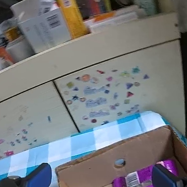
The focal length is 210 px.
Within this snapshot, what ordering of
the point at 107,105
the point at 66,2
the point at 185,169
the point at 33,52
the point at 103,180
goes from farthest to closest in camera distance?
1. the point at 107,105
2. the point at 33,52
3. the point at 66,2
4. the point at 103,180
5. the point at 185,169

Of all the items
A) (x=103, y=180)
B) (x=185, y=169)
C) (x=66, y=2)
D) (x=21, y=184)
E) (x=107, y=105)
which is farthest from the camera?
(x=107, y=105)

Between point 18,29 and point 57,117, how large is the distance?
20.6 centimetres

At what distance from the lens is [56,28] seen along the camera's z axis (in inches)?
13.56

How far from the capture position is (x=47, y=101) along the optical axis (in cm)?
41.6

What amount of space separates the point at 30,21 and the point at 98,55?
0.460ft

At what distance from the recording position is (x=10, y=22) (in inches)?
16.27

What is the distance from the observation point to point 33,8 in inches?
12.12

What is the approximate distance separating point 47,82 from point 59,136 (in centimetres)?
13.9

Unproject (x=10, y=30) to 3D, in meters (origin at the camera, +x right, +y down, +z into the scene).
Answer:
(-0.166, -0.131, 0.379)

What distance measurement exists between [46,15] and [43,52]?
0.07 meters

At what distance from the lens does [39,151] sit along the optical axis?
0.45 meters

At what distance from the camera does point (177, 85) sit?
436mm

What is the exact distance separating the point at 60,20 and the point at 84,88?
143 mm

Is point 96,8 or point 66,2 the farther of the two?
point 96,8

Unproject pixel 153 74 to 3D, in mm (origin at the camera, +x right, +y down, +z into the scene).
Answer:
(123, -41, 414)

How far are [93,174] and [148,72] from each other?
23.2 centimetres

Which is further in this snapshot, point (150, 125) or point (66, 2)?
point (150, 125)

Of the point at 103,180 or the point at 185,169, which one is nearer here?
the point at 185,169

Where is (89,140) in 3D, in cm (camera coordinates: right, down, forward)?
(-0.9, 10.0, 43.6)

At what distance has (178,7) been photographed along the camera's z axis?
0.37 meters

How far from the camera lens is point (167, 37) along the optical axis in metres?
0.38

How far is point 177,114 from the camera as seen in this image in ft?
1.56
